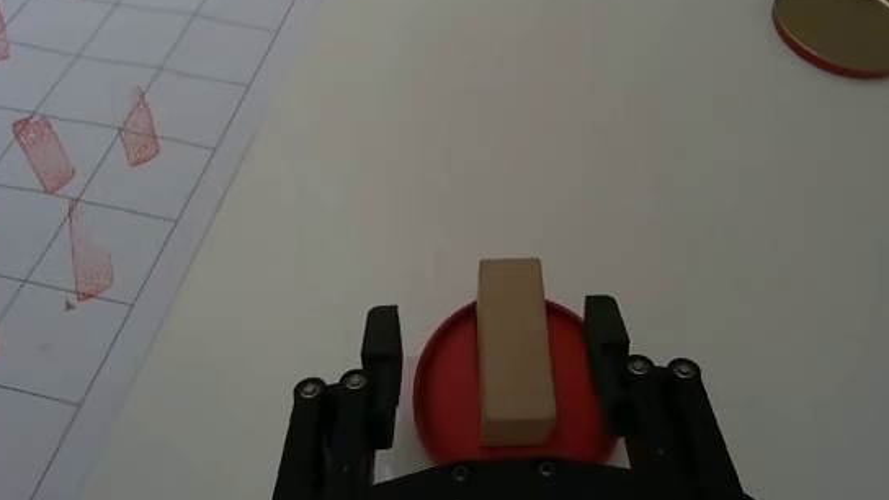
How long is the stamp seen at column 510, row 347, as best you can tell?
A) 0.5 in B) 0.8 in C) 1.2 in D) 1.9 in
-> D
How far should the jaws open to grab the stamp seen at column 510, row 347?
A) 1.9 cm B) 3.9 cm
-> A
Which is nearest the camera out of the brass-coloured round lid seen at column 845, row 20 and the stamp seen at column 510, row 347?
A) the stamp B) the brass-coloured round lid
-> A
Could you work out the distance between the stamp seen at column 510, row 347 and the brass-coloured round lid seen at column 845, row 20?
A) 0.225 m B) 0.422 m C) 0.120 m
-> A
